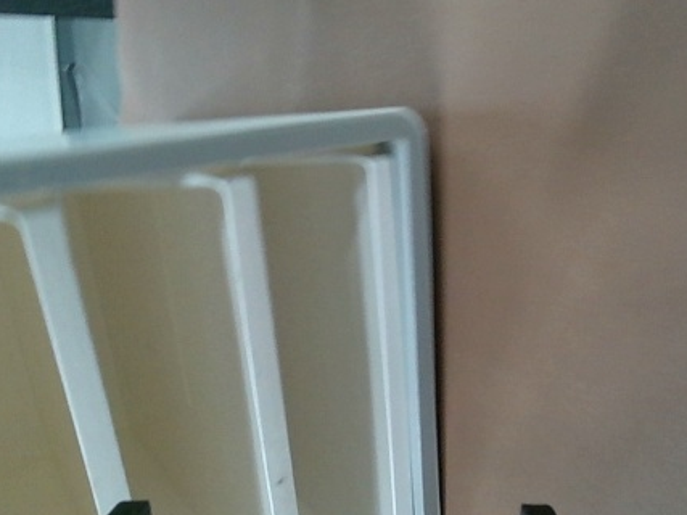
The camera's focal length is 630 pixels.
Prompt: From this vantage point, how far off is point (571,361)? In cm, please. Round it. Write numbers in words.
Response: Twenty-four centimetres.

Prompt: From point (613,232), how far is point (530,53)? In cm, please. Round it. Write numbers in words.
Response: Seven centimetres.

Prompt: Who's closer to the camera, point (530,53) or point (34,193)?
Response: Point (34,193).

Prompt: From where this photo was taken, how far away is point (634,264)? In cm, please. Round it. Write numbers in words.
Response: Twenty-one centimetres.

Prompt: Can you measure point (571,361) to point (628,213)? In cm, please. Round it. Write numbers in words.
Response: Six centimetres.

Prompt: I'm wondering how far point (600,26) is from point (634,264). In cm, please. Round it. Write numbers in words.
Response: Eight centimetres.

